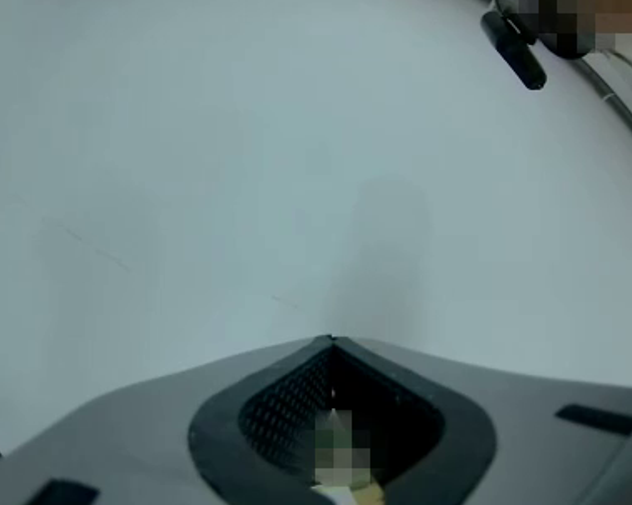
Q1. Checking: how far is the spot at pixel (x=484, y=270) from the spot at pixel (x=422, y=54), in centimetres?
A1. 77.4 cm

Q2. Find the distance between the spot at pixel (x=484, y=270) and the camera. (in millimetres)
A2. 616 mm

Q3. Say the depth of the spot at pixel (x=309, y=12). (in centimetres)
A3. 64.9 cm

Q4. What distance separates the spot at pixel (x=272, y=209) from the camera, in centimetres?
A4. 56.5 cm

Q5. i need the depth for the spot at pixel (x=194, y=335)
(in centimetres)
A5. 51.8 cm

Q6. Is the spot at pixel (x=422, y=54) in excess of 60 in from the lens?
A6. nope

